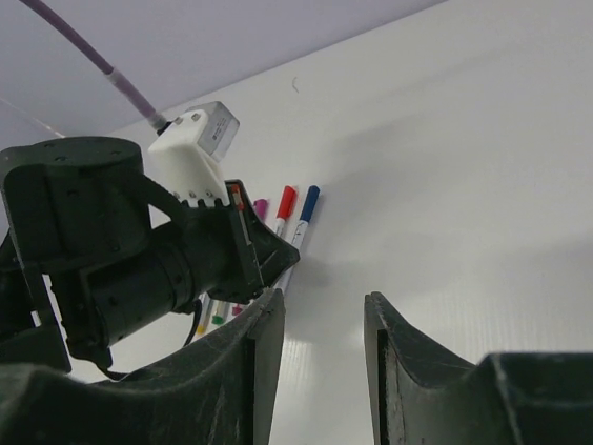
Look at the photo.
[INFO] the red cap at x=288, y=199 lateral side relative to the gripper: Left
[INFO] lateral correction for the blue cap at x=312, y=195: Left
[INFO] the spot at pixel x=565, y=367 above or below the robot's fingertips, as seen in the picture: Below
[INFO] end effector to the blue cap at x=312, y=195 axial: 0.25 metres
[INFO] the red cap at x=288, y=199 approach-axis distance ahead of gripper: 0.26 metres
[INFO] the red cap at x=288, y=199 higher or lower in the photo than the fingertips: Higher
